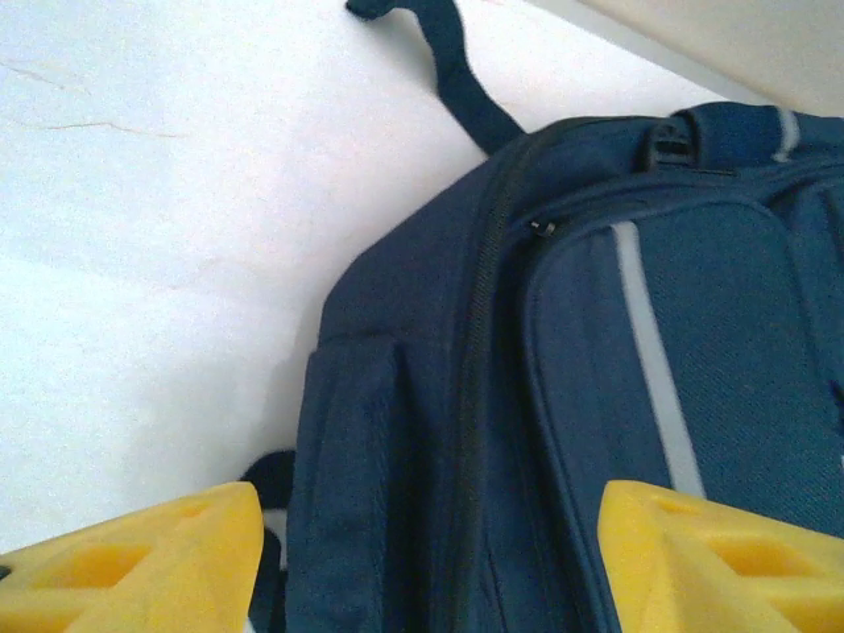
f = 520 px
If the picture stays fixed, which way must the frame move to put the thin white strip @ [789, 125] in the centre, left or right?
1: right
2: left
1
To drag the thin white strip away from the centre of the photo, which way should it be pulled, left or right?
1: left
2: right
2
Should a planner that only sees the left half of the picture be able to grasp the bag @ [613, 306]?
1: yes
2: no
2
